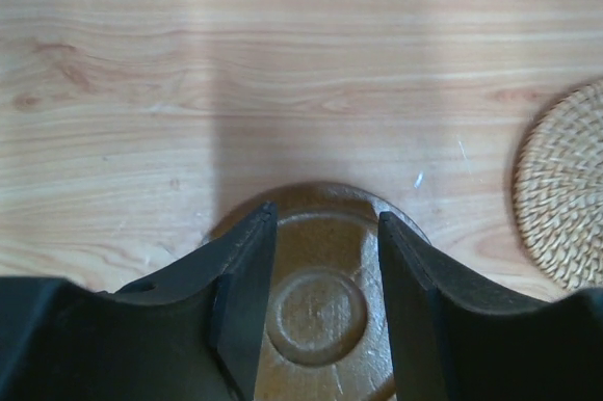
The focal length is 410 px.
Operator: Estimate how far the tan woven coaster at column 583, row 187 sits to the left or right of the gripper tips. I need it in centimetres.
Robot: right by 11.6
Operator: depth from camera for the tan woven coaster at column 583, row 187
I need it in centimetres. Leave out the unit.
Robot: 18.1
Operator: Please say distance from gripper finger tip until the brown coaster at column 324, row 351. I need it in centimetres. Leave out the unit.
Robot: 5.9
